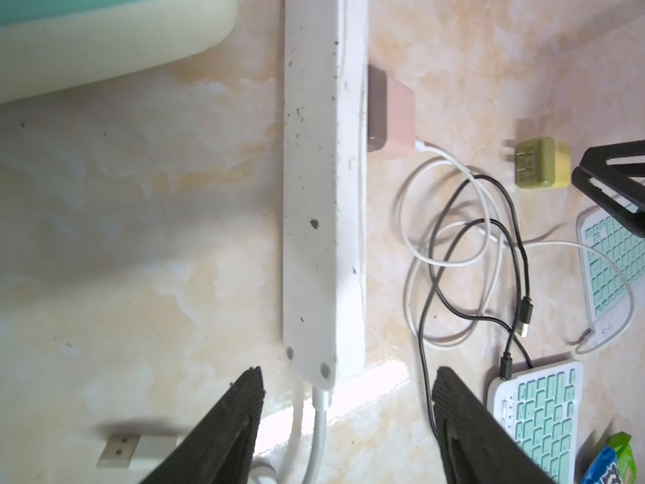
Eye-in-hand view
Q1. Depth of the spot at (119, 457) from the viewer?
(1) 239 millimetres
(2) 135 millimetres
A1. (2) 135 millimetres

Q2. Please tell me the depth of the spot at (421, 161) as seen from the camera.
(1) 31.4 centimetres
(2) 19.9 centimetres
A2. (2) 19.9 centimetres

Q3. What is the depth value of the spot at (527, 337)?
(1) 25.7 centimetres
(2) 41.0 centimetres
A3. (1) 25.7 centimetres

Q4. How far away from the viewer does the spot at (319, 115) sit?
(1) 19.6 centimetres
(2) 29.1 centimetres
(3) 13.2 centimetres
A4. (3) 13.2 centimetres

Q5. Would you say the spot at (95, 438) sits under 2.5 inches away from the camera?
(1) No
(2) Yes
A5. (1) No

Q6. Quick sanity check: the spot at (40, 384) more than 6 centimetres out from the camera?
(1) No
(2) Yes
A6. (2) Yes

